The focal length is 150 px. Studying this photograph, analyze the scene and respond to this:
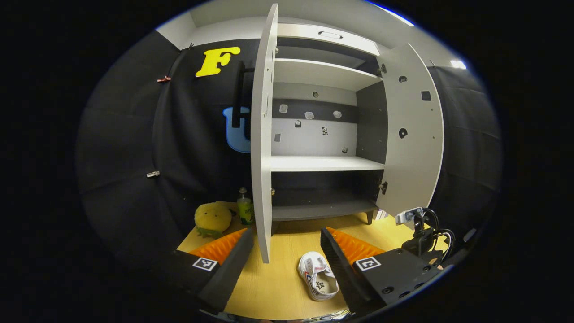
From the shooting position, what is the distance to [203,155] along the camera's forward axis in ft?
2.489

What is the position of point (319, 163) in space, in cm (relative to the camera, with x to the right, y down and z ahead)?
(12.1, 0.5, 52.3)

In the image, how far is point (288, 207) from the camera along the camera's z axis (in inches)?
21.74

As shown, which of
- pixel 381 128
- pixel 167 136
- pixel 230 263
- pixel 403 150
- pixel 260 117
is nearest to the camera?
pixel 230 263

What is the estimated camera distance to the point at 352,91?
68.9 centimetres

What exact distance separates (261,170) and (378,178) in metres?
0.549

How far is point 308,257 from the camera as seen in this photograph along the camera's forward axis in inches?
14.11

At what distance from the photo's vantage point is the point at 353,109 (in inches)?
28.12

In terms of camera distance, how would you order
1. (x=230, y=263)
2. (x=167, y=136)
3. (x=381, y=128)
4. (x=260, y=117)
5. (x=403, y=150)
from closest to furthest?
(x=230, y=263) < (x=260, y=117) < (x=403, y=150) < (x=381, y=128) < (x=167, y=136)

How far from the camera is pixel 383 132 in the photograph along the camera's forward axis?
496mm

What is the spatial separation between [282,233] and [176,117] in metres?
0.965

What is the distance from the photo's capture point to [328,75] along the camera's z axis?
524mm

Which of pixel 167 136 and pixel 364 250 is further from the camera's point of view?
pixel 167 136

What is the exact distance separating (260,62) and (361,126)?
0.687 m

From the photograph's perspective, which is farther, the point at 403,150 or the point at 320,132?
the point at 320,132

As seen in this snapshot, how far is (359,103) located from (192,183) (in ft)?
3.784

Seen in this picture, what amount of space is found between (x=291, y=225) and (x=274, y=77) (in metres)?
0.800

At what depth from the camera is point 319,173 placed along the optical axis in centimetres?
77.8

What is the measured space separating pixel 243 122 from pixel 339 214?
0.702 meters

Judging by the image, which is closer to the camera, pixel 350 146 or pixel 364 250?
pixel 364 250

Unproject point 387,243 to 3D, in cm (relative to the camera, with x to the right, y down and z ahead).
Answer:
(42.2, 38.1, 39.0)

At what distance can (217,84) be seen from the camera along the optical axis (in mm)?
683

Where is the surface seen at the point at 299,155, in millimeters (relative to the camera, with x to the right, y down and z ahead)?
(70, -41, 747)
